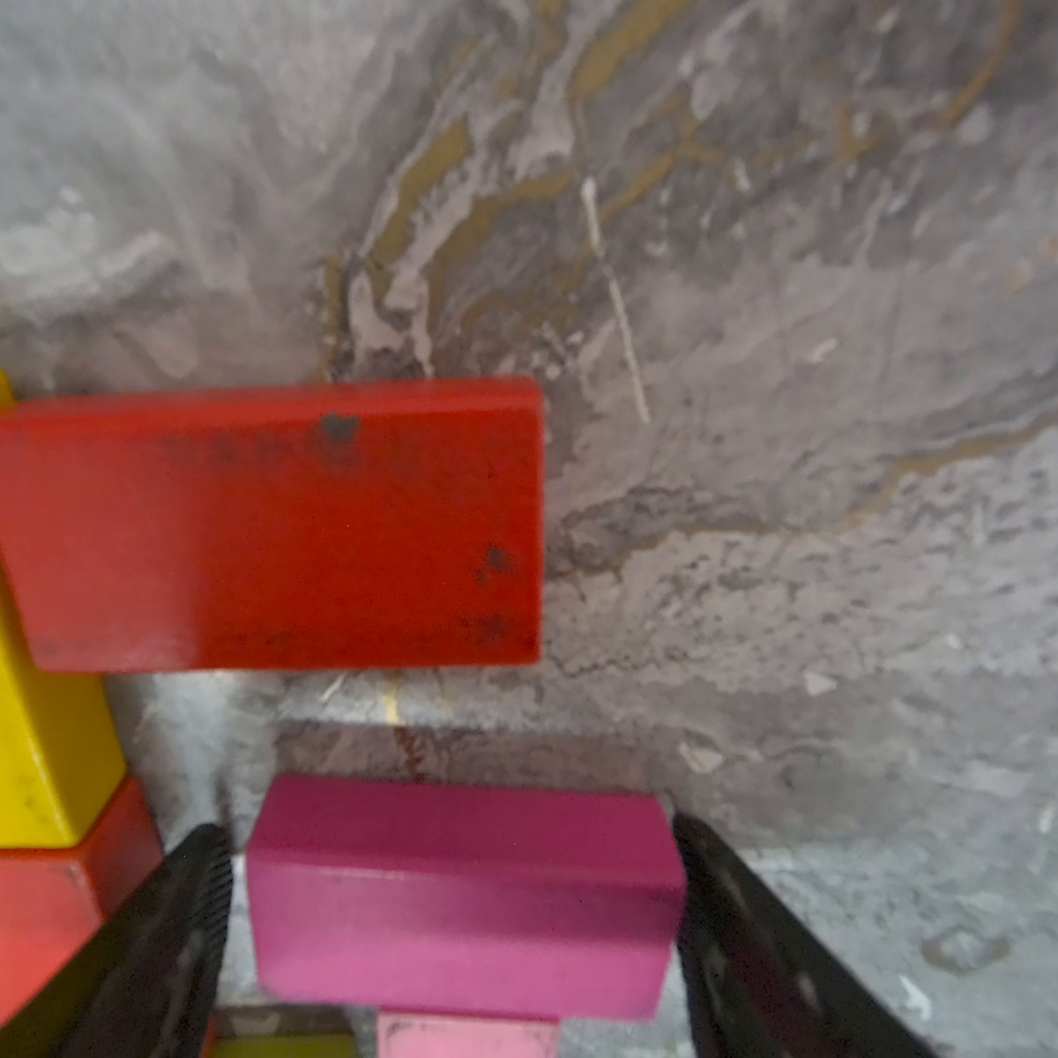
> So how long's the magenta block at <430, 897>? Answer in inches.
approx. 2.4 inches
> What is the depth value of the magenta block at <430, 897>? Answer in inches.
approx. 3.2 inches
